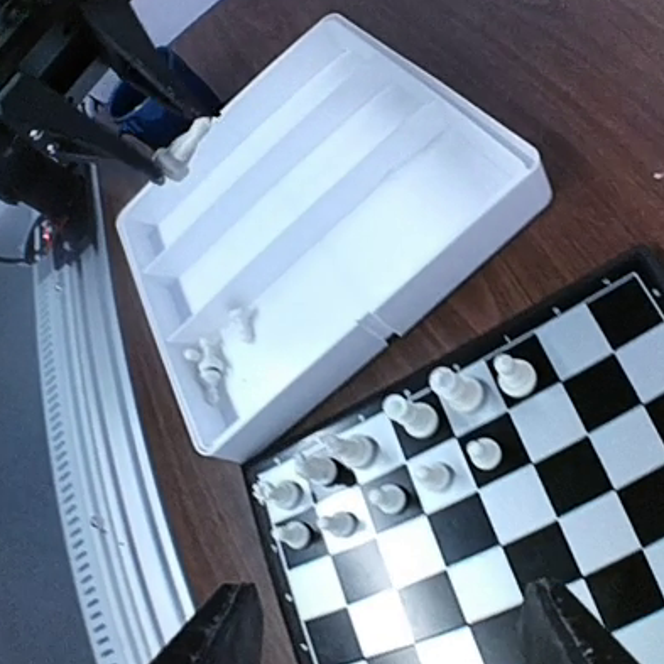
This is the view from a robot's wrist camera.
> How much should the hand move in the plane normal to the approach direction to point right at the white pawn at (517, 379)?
The alignment correction needed for the white pawn at (517, 379) in gripper coordinates is 6.8 centimetres right and 6.3 centimetres down.
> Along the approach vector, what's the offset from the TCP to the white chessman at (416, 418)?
The white chessman at (416, 418) is 19.3 centimetres ahead.
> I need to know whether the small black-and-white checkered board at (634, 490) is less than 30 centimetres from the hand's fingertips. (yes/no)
yes
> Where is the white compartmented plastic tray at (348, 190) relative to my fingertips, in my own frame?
Move the gripper 2.6 centimetres left, 0.5 centimetres up and 33.1 centimetres forward.
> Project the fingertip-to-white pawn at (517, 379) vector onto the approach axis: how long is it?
18.8 centimetres in the pointing direction.
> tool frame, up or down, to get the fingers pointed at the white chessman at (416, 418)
To aim directly at the white chessman at (416, 418), the end effector must shift, in its own frame, down.
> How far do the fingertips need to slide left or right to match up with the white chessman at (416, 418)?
My estimate is 1.6 centimetres right.
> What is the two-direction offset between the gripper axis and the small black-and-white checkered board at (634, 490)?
The sideways and vertical offset from the gripper's axis to the small black-and-white checkered board at (634, 490) is 11.9 centimetres right and 9.3 centimetres down.
